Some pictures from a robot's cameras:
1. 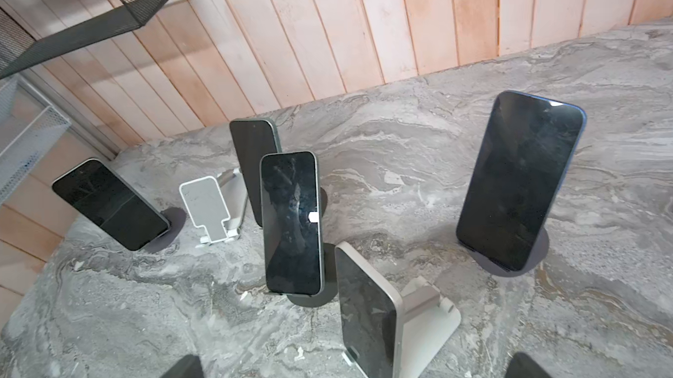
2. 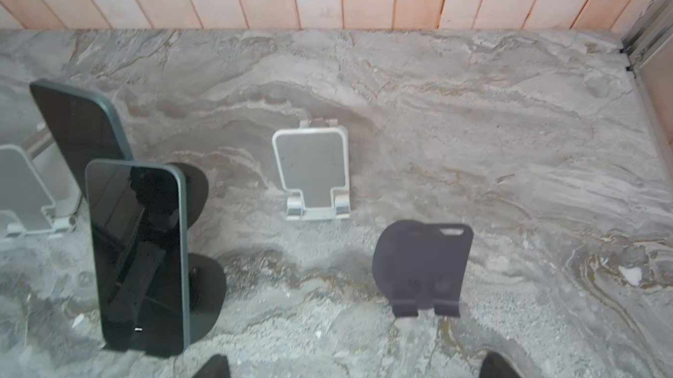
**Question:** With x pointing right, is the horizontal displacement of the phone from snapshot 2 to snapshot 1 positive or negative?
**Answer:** Positive.

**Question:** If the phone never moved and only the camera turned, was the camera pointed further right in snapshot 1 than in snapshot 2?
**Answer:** No.

